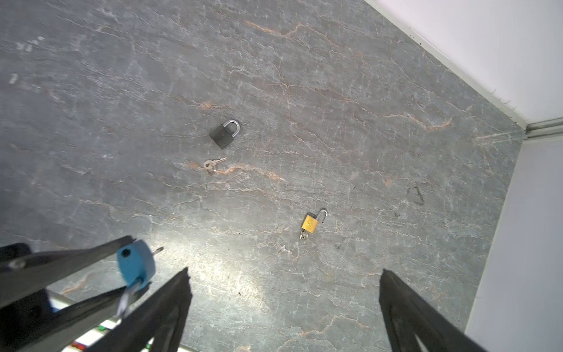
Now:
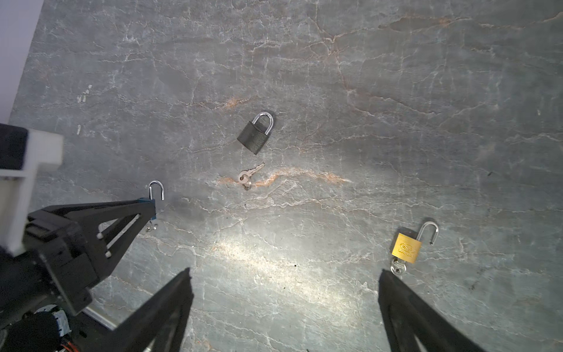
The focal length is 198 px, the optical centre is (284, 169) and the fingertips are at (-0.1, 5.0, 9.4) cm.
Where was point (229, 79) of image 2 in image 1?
[208, 87]
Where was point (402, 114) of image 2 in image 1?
[319, 145]
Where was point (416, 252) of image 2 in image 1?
[314, 227]
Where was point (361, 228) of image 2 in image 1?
[286, 210]
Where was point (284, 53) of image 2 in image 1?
[254, 83]
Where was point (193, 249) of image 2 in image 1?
[151, 218]
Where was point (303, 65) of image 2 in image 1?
[266, 96]
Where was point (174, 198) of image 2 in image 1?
[137, 171]
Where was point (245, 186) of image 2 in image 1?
[209, 172]
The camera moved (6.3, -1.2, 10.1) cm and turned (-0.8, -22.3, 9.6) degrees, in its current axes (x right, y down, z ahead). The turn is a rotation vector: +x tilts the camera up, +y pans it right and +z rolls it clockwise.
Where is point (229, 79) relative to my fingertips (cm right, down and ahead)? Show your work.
Same point in image 1: (208, 87)
Lens distortion: small
Without the rotation = (208, 87) rotated by (0.8, 22.3, -9.6) degrees = (276, 97)
Disparity in x = 276 - 229 = 47 px
Pixels from centre = 276 - 284 = -8 px
Depth = (focal length * move right - pixels from centre * move ahead) / disparity = (198 * 6.3 - (-8) * 10.1) / 47 = (1247.4 - (-80.8)) / 47 = 1328.2 / 47 = 28.3 cm
Right of the camera ~ -7.9 cm
Down from the camera ~ -12.0 cm
Offset = (right, down, depth) - fingertips = (-7.9, -12.0, 28.3) - (-0.1, 5.0, 9.4) = (-7.8, -17.0, 18.9) cm
Between the fingers? no
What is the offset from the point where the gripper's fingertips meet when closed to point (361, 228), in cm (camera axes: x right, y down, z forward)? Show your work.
Same point in image 1: (286, 210)
Lens distortion: small
Without the rotation = (286, 210) rotated by (0.8, 22.3, -9.6) degrees = (375, 203)
Disparity in y = 203 - 228 = -25 px
Pixels from centre = 203 - 169 = 34 px
Depth = (focal length * move down - pixels from centre * move ahead) / disparity = (198 * (-1.2) - 34 * 10.1) / (-25) = (-237.6 - 343.4) / (-25) = -581 / (-25) = 23.2 cm
Right of the camera ~ 9.0 cm
Down from the camera ~ 6.4 cm
Offset = (right, down, depth) - fingertips = (9.0, 6.4, 23.2) - (-0.1, 5.0, 9.4) = (9.1, 1.4, 13.8) cm
Between the fingers? no
